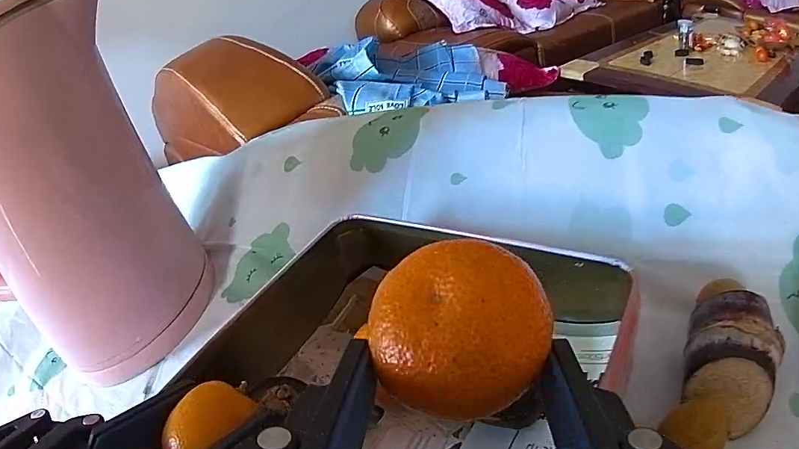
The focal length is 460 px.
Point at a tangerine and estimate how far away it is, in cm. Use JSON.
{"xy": [459, 323], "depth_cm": 10.1}
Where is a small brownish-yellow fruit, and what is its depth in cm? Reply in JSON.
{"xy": [696, 423], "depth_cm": 13.0}
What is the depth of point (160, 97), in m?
1.340
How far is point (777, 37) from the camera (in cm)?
139.3
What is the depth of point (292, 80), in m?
1.106
